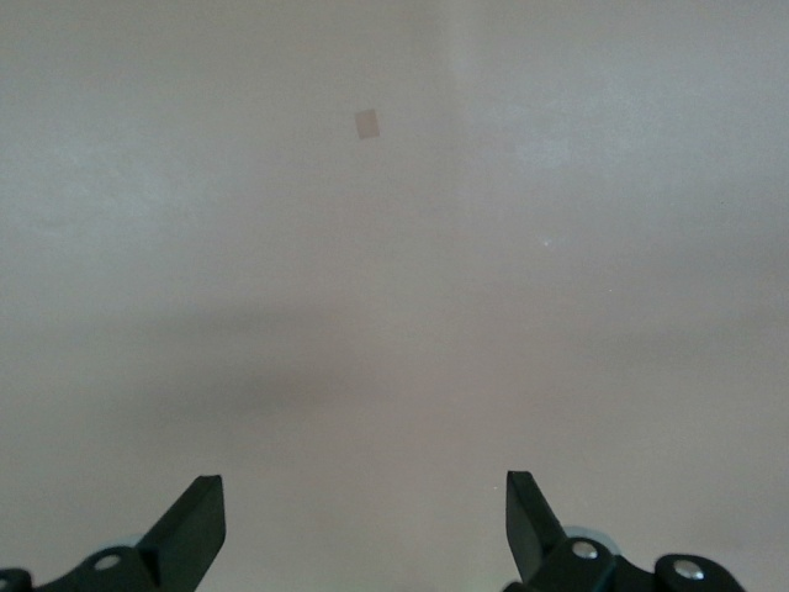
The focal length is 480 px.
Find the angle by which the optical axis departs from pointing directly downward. 11°.
